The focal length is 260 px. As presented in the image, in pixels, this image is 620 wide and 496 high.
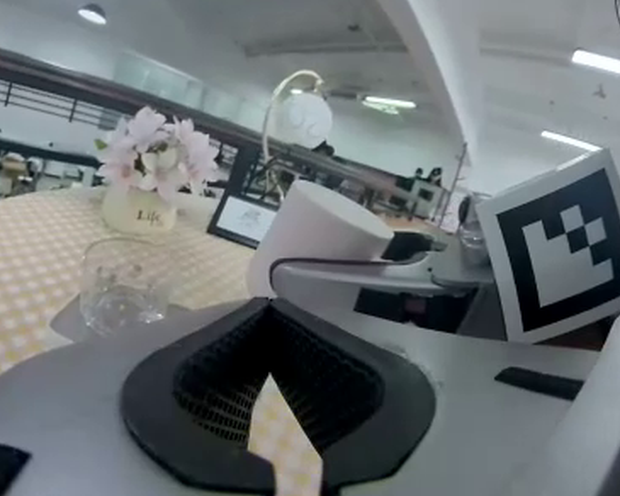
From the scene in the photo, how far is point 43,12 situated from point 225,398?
567.9 cm

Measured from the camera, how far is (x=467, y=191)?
5.166m

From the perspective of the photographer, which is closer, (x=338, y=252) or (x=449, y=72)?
(x=338, y=252)

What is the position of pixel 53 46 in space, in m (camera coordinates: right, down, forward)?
(-4.187, -3.039, 2.036)

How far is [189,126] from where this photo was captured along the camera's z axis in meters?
0.320

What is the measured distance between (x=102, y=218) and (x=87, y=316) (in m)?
0.239

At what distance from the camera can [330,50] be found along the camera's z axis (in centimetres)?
343.9

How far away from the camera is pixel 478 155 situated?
4.907 metres

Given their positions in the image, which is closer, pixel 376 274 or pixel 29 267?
pixel 376 274

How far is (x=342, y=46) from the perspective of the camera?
327.8 cm

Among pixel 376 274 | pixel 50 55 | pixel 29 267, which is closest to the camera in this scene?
pixel 376 274

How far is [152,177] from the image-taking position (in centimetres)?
27.7

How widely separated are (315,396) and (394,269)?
0.234 feet

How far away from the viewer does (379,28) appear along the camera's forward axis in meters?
2.657

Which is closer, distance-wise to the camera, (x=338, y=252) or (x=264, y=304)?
(x=264, y=304)

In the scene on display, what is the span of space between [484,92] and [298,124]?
5084mm

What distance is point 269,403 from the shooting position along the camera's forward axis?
214 mm

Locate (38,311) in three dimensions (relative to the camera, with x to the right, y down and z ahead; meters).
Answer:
(-0.225, 0.074, 0.156)

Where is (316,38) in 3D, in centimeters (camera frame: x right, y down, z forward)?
(24.2, -331.9, 327.0)

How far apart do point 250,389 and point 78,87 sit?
2.422 ft

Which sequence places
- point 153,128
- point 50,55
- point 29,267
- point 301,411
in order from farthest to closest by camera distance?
point 50,55, point 153,128, point 29,267, point 301,411

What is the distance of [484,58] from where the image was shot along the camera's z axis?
285.9 cm

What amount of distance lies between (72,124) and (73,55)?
1366mm
